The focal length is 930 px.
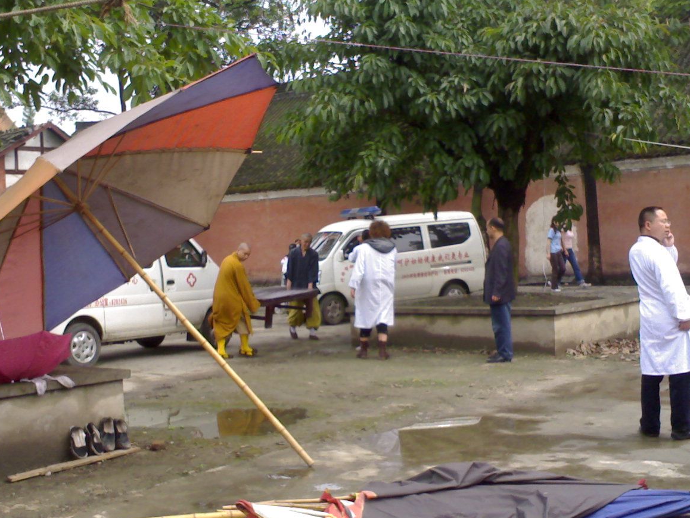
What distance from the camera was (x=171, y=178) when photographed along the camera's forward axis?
732cm

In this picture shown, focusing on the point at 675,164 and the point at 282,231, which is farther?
the point at 282,231

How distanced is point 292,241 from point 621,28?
16.2 meters

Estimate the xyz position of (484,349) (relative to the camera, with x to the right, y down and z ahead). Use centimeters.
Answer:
(188, 122, 1268)

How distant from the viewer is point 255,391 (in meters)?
10.3

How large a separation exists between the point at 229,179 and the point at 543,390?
4311 millimetres

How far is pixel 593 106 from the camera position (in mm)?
12321

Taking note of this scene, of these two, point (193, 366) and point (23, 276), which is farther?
point (193, 366)

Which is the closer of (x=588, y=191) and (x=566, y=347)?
(x=566, y=347)

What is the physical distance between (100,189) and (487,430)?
12.3 ft

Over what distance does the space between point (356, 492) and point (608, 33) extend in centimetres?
870

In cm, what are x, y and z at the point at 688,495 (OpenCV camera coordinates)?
(192, 132, 529)

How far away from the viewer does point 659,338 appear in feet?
23.7

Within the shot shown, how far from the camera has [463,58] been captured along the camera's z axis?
13017 millimetres

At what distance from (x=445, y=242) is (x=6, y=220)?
12.9m

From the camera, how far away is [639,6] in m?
14.9

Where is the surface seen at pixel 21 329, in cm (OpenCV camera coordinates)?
(-247, 54, 699)

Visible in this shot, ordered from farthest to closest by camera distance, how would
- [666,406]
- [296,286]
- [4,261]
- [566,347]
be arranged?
[296,286] > [566,347] > [666,406] > [4,261]

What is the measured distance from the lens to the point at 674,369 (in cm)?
714

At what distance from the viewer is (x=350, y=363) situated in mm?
12266

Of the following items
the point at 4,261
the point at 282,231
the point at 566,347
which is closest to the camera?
the point at 4,261

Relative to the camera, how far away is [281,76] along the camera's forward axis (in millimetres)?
12206

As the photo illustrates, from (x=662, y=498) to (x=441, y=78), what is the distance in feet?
28.3
